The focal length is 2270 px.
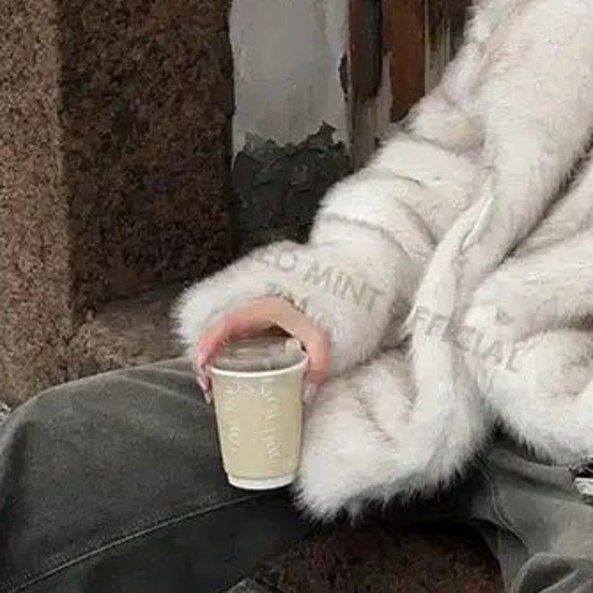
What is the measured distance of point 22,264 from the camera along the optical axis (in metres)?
3.72

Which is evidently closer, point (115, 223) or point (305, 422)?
point (305, 422)

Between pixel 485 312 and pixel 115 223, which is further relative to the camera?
pixel 115 223

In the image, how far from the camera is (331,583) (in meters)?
3.18

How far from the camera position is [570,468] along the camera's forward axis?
2640 millimetres

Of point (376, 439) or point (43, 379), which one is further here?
point (43, 379)

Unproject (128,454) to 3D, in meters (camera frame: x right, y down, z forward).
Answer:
(-0.21, 0.19, 2.79)

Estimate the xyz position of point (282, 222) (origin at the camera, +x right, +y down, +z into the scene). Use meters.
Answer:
(-0.02, -0.13, 3.83)

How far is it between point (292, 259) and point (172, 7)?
2.43 ft

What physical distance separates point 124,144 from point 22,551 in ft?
3.35

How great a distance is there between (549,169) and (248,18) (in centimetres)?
93

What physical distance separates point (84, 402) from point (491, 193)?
22.6 inches

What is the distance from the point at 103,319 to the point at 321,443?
0.97 metres

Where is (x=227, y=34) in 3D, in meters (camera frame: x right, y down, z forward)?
(-0.11, -0.42, 3.64)

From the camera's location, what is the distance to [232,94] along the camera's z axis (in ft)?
12.1

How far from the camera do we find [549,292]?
2.74 meters

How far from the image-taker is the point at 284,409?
268 cm

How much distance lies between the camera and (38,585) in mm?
2749

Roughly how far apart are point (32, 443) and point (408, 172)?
0.65m

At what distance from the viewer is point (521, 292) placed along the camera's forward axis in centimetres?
275

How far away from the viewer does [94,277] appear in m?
3.66
